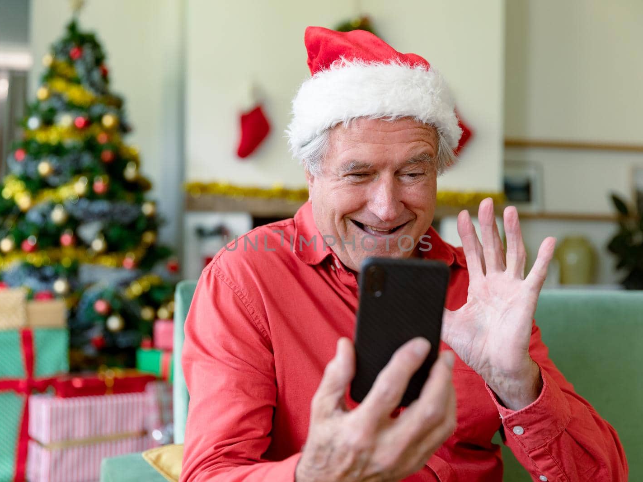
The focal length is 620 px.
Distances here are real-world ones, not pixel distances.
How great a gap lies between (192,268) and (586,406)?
306 cm

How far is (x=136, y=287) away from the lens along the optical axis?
9.75 feet

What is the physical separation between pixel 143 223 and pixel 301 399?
7.52ft

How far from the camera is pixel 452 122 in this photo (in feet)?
3.70

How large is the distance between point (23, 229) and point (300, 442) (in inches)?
94.2

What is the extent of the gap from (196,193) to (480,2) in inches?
90.5

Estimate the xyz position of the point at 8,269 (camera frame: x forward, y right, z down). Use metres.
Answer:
(2.89, -1.44, 0.13)

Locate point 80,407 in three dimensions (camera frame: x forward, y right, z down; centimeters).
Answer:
(240, -92, 64)

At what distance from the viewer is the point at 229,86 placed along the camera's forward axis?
3.83 m

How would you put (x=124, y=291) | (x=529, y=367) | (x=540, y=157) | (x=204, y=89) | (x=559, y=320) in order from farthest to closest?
(x=540, y=157)
(x=204, y=89)
(x=124, y=291)
(x=559, y=320)
(x=529, y=367)

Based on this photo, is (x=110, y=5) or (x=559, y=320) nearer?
(x=559, y=320)

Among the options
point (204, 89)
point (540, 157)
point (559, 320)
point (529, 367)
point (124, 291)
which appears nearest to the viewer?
point (529, 367)

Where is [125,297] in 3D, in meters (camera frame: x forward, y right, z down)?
(2.94, -0.92, 0.27)

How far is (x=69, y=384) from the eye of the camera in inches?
95.5

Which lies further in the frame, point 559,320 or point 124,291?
point 124,291

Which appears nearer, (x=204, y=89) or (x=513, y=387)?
(x=513, y=387)

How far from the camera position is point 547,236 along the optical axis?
4827mm

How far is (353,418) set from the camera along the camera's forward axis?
0.59 meters

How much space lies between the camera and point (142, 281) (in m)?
3.01

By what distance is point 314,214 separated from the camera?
3.58 feet

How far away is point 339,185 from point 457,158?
34 centimetres

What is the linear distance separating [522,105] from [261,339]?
4.17 m

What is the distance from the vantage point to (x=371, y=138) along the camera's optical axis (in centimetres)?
100
